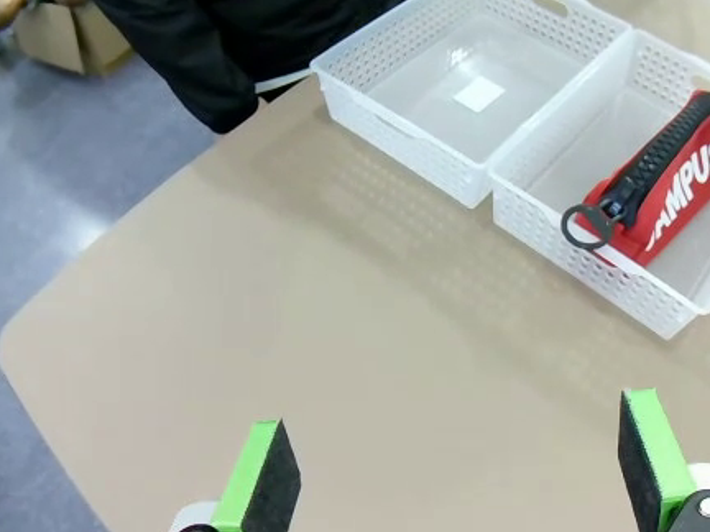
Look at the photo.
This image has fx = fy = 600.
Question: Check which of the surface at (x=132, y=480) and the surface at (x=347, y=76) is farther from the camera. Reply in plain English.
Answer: The surface at (x=347, y=76), I'd say.

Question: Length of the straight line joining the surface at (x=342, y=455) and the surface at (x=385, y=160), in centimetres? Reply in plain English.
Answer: 29.4 centimetres

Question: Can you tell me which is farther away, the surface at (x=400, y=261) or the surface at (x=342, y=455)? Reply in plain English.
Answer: The surface at (x=400, y=261), by depth.

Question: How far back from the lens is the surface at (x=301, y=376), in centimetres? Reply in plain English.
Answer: Its depth is about 47.8 centimetres.

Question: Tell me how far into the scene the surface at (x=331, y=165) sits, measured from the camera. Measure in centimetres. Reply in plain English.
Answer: Somewhere near 59.2 centimetres.

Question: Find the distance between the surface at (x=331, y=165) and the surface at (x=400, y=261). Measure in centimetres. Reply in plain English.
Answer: ~13.4 centimetres

